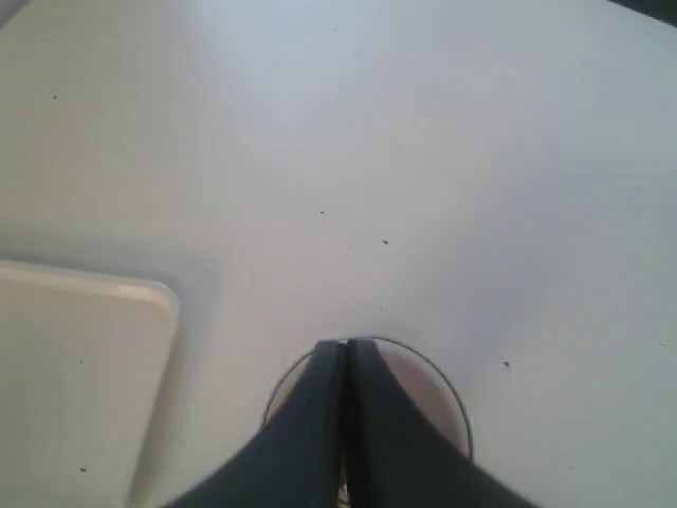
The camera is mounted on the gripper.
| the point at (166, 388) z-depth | 0.370 meters |
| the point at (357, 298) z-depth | 0.378 meters |
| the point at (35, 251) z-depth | 0.426 meters |
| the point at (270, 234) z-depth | 0.406 meters |
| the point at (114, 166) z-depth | 0.444 meters |
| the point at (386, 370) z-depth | 0.097 meters |
